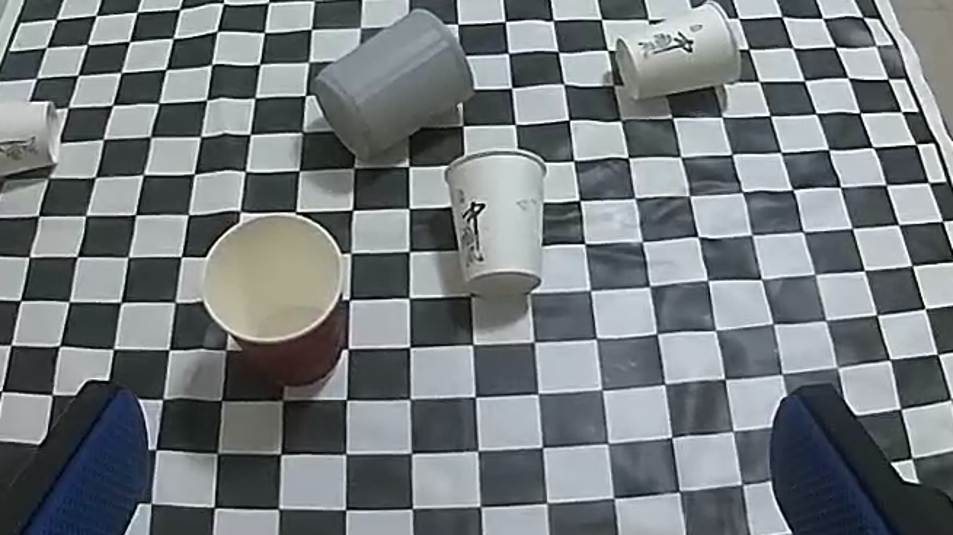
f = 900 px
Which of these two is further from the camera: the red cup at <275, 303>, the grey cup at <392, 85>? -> The grey cup
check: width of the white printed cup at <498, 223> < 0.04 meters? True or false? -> False
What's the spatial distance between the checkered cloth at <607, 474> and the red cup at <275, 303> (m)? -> 0.246 meters
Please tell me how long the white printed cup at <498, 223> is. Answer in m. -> 0.107 meters
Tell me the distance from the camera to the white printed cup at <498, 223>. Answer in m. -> 0.617 meters
